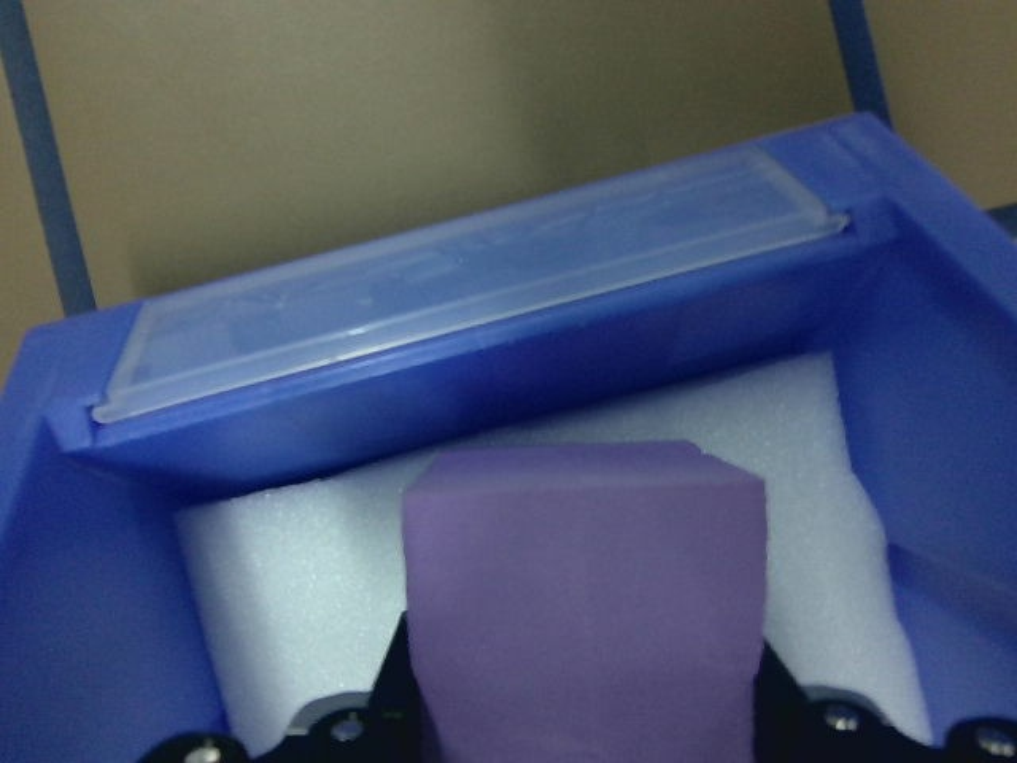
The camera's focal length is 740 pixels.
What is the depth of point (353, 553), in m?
0.184
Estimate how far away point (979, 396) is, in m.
0.137
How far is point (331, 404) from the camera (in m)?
0.157
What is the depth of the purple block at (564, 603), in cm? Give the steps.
Physical size ≈ 5.9 cm
Edges: (409, 603), (763, 603)
Apparent size = 763 - 409 = 354 px
Distance = focal length × physical size / apparent size = 740 × 5.9 / 354 = 12.3 cm
